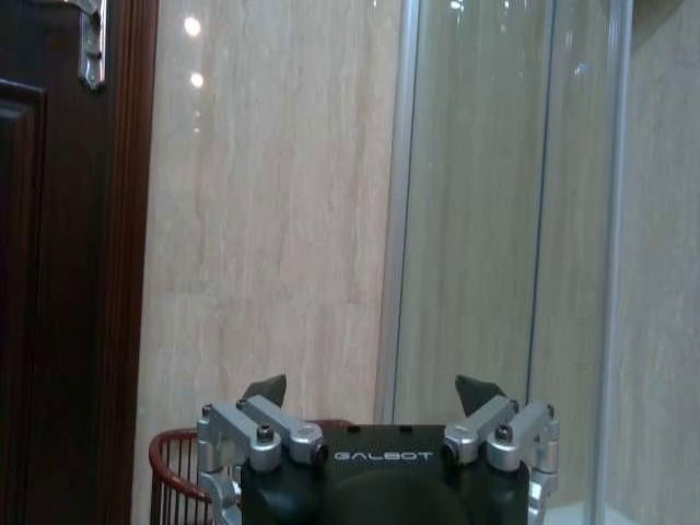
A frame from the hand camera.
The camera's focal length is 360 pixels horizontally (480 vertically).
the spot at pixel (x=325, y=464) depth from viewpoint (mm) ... 131
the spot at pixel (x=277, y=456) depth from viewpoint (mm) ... 130
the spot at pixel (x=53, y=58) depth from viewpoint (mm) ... 635
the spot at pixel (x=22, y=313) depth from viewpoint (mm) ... 632
